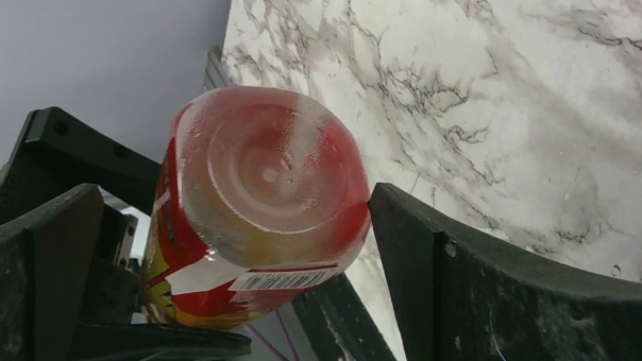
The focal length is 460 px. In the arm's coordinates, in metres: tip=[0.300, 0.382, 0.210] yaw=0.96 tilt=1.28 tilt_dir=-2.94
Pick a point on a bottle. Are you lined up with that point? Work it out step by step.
Bottle: pixel (258, 230)
Where the gripper would land if it went straight down: (233, 190)
Gap right in the picture ~ 0.020 m
Gap up in the picture ~ -0.006 m
Picture right, in the arm's axes = (cos(yaw), sin(yaw)) = (cos(0.96), sin(0.96)) = (0.574, 0.819)
Picture up, in the arm's axes = (-sin(yaw), cos(yaw)) = (-0.819, 0.574)
Move = gap right * picture right + gap up * picture up = 0.020 * (0.574, 0.819) + (-0.006) * (-0.819, 0.574) = (0.016, 0.013) m
New position = tip + move = (0.300, 0.382) + (0.016, 0.013) = (0.316, 0.395) m
Distance to move = sqrt(0.016**2 + 0.013**2) = 0.021 m
Lined up (within 0.02 m)? 0.021 >= 0.02, so no
